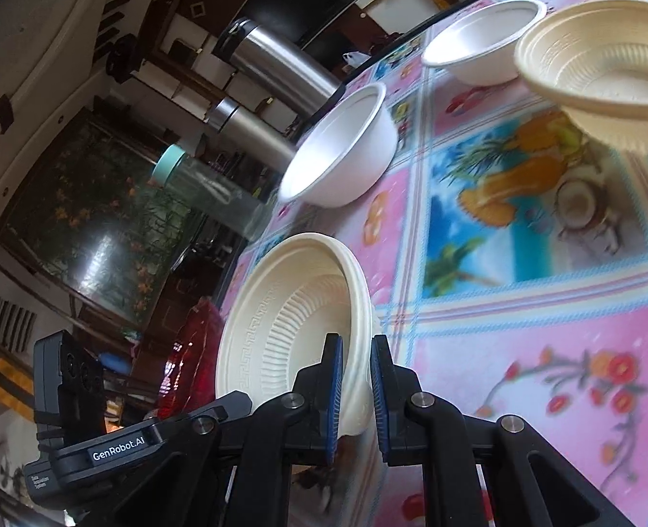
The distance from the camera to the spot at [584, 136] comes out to 4.2 inches.
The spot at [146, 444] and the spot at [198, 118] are 138.4 inches apart.
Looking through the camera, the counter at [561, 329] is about 3.5 inches away.
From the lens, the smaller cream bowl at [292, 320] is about 8.4 inches away.
